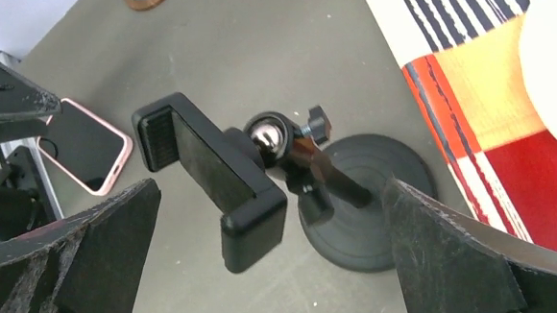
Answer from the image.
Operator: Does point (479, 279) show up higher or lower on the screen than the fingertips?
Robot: In the shot, point (479, 279) appears lower than the fingertips.
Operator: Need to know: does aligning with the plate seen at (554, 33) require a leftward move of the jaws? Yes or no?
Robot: No.
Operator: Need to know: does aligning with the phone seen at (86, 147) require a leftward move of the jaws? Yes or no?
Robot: Yes.
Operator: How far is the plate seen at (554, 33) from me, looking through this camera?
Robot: That's 26.2 centimetres.
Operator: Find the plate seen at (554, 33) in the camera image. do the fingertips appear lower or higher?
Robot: The fingertips are lower in the camera image.
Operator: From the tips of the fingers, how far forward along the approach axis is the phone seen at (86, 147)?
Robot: Approx. 19.9 centimetres.
